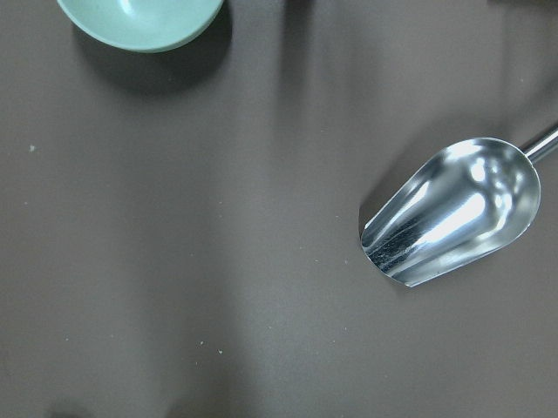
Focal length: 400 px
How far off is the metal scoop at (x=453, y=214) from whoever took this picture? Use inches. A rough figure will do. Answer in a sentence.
Relative to the camera, the metal scoop at (x=453, y=214) sits at a depth of 14 in.
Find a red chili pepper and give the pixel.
I can't see the red chili pepper here.
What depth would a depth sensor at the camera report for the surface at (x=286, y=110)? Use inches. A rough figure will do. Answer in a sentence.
In this image, the depth of the surface at (x=286, y=110) is roughly 14 in.
